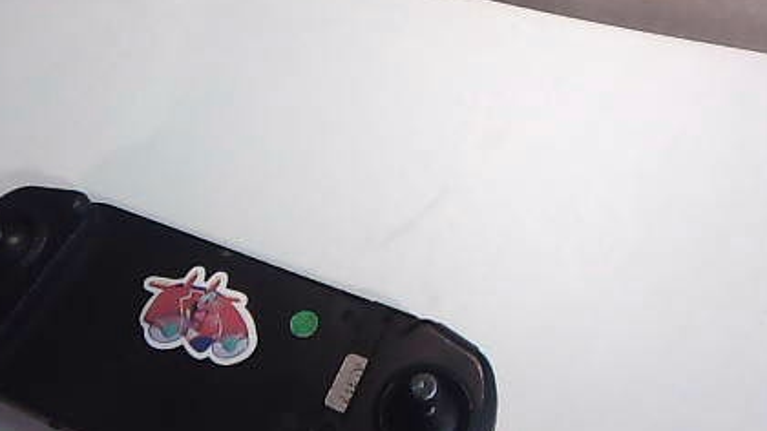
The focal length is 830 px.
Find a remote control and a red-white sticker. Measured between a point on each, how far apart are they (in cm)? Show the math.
Remote control: at (189, 382), depth ≈ 28.6 cm
Red-white sticker: at (199, 316), depth ≈ 30.0 cm
Difference in the image plane ≈ 1.9 cm
Depth difference = 30.0 - 28.6 = 1.4 cm
Total distance = sqrt(difference in the image plane^2 + depth difference^2) = sqrt(1.9^2 + 1.4^2) = 2.4 cm
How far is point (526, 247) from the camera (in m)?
0.33
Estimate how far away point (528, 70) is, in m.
0.37
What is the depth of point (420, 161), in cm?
35.3
